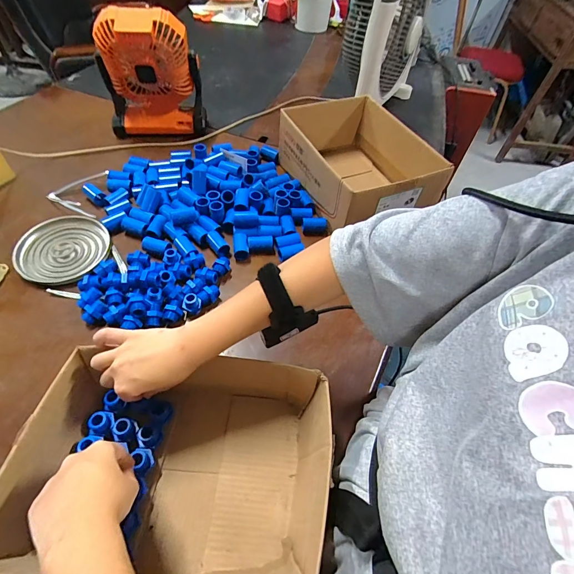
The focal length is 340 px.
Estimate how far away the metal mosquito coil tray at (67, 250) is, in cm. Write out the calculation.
Opposite edges: (12, 250), (110, 250)
Real size ≈ 16.9 cm
Size in the image = 110 − 12 = 98 px
Depth = focal length × real size ÷ size in the image = 340 × 16.9 ÷ 98 = 58.6 cm
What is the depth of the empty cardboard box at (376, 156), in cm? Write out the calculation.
Opposite edges: (279, 163), (450, 163)
Real size ≈ 35.8 cm
Size in the image = 450 − 279 = 171 px
Depth = focal length × real size ÷ size in the image = 340 × 35.8 ÷ 171 = 71.2 cm
